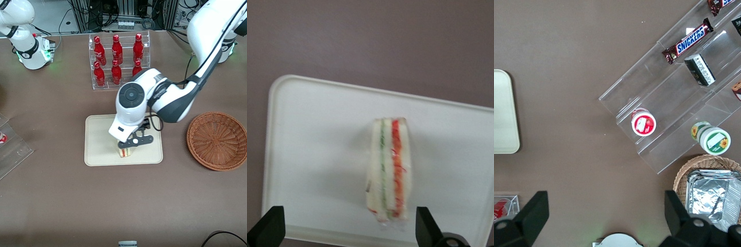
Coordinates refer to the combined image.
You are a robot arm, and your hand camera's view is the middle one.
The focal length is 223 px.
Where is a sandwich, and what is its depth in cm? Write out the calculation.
Position in the image: (390, 172)
Opposite edges: (388, 118), (388, 220)
Size in pixels = 220 - 118 = 102 px
Actual size ≈ 15.7 cm
Distance from the camera = focal length * actual size / size in pixels = 223 * 15.7 / 102 = 34.3 cm
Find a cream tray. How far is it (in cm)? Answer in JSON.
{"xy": [316, 141], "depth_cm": 34.9}
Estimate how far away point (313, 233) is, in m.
0.381
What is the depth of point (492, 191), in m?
0.367
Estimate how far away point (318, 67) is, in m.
0.327
